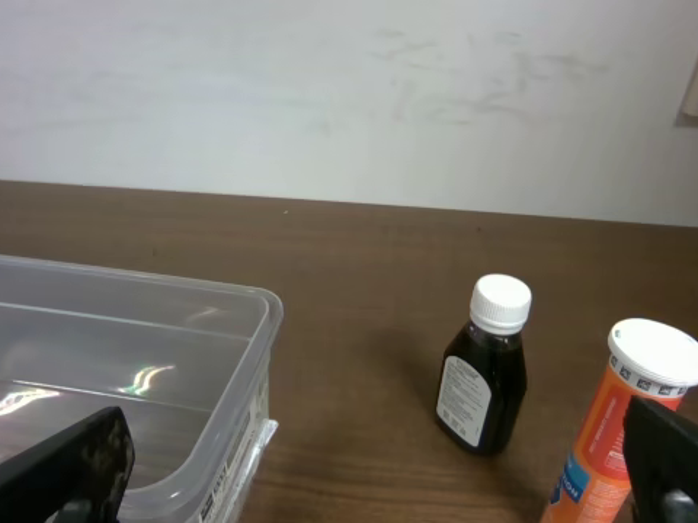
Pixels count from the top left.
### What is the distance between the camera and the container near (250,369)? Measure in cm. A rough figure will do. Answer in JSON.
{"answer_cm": 22}

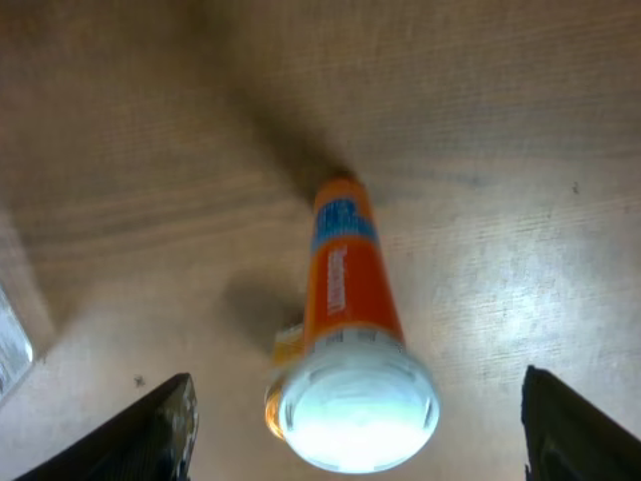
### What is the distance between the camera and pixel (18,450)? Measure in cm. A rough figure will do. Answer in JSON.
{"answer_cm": 29}

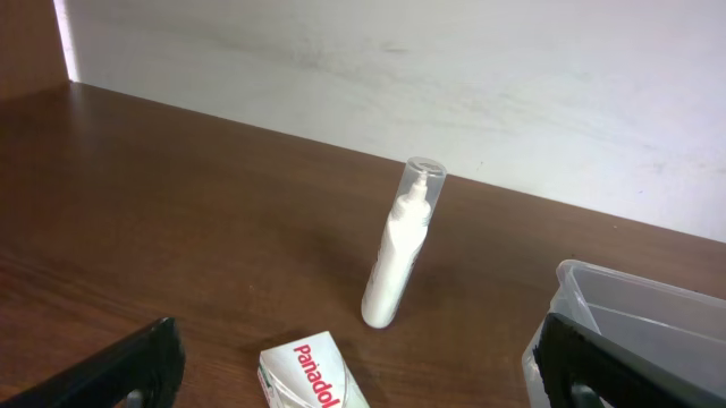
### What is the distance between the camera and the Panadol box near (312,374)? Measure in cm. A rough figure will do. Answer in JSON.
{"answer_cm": 23}

